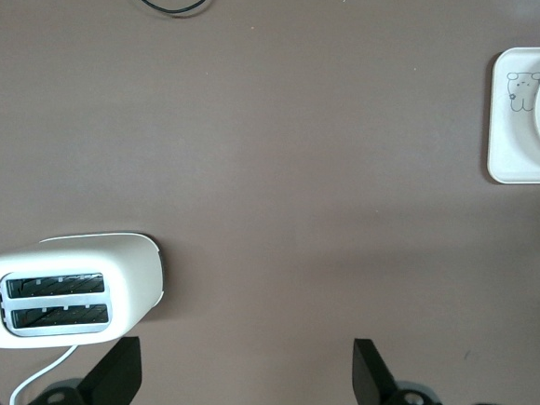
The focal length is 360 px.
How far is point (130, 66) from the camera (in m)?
0.58
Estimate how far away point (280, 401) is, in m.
0.64
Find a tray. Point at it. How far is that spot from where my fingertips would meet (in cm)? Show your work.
Where the fingertips would meet: pixel (246, 360), depth ≈ 16.4 cm
Tray: pixel (519, 159), depth ≈ 60.7 cm
Ahead = object depth − fingertip depth = 60.7 − 16.4 = 44.3 cm
Right of the fingertips ≈ 43.6 cm
Down from the fingertips ≈ -17.1 cm
Distance = √(ahead² + right² + down²) = √(44.3² + 43.6² + (-17.1)²) = 64.5 cm
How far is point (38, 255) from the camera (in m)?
0.46
